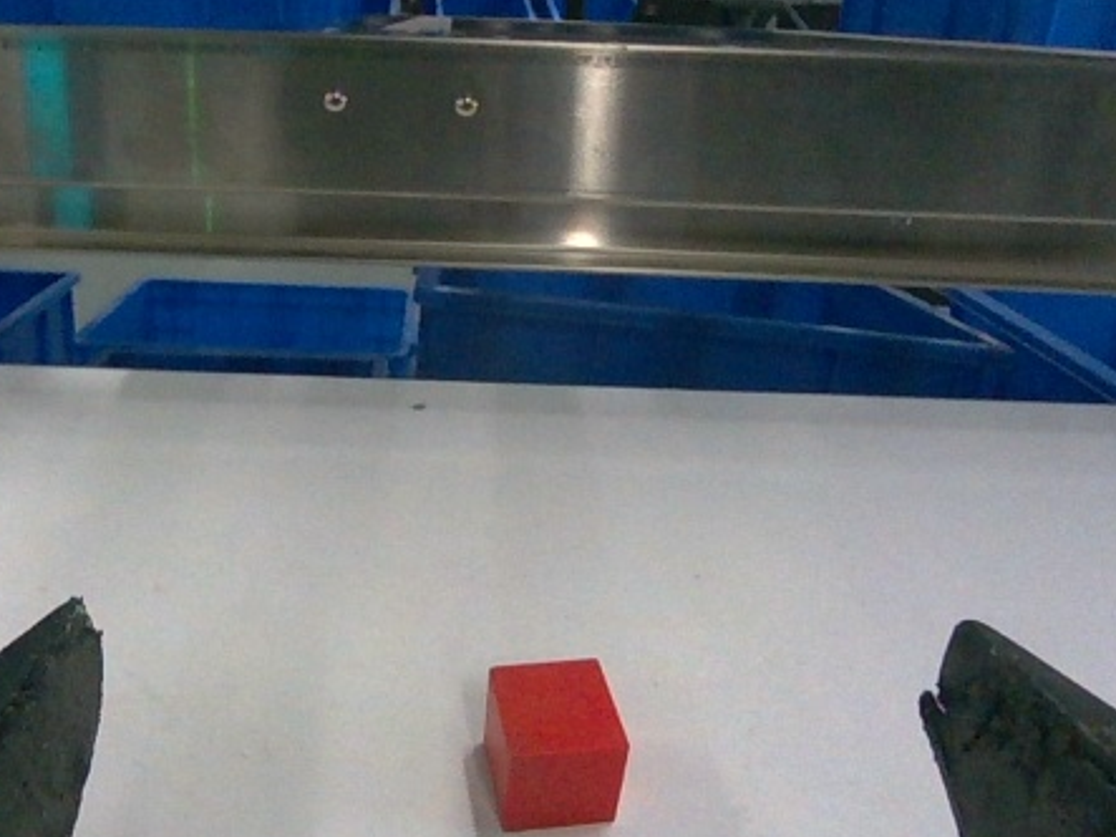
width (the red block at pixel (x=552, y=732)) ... 1.7 inches
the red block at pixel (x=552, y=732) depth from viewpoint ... 11.7 inches
